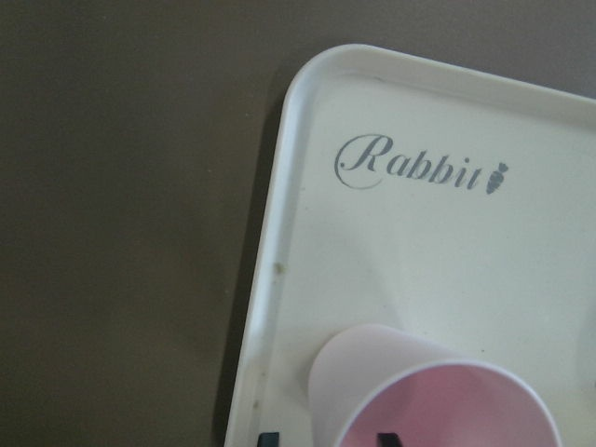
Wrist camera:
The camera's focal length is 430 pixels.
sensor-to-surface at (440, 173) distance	0.21 m
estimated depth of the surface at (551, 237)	0.22 m
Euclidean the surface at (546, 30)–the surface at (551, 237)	0.11 m
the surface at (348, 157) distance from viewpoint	0.21 m
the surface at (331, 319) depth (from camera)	0.21 m
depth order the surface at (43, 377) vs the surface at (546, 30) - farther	the surface at (546, 30)
